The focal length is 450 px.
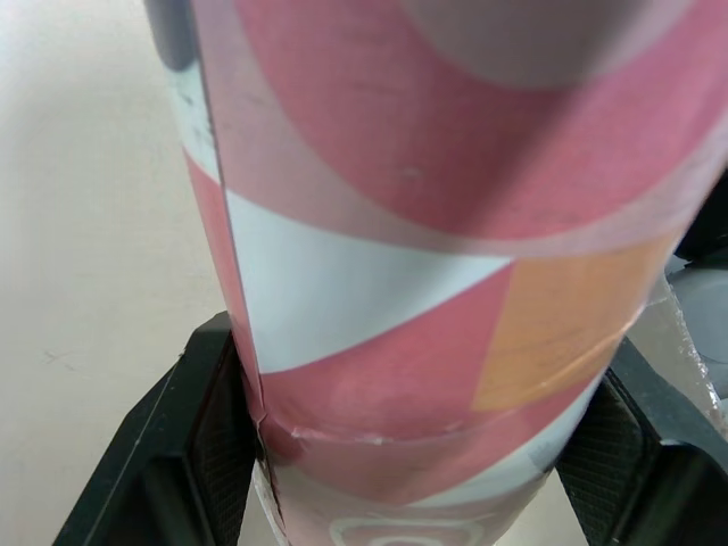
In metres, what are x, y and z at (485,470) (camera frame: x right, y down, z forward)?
(0.017, 0.027, 0.062)

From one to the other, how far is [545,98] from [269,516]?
10.0 centimetres

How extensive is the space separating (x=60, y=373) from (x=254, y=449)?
0.260 feet

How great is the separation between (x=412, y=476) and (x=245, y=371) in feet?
0.093

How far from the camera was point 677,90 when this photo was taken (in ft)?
0.151

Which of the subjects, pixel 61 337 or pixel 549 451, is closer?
pixel 549 451

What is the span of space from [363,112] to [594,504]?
6.5 centimetres

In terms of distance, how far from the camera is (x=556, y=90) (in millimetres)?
44

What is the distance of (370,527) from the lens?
70 millimetres

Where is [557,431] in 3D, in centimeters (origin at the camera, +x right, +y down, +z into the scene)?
(2.8, 2.3, 6.5)

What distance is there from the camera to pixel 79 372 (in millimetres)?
123

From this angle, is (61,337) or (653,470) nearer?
(653,470)

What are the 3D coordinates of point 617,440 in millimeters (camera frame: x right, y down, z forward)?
(36, 24, 62)

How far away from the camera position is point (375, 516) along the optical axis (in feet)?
0.221

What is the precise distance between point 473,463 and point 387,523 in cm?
1.9

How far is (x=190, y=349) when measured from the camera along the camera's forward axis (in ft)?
0.230

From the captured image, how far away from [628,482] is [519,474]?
0.047 ft

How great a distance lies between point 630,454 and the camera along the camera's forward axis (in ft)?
0.197

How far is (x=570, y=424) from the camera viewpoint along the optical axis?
67mm

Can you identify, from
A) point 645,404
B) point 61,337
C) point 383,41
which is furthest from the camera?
point 61,337

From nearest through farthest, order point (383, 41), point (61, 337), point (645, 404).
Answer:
1. point (383, 41)
2. point (645, 404)
3. point (61, 337)

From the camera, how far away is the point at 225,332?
7.3 cm
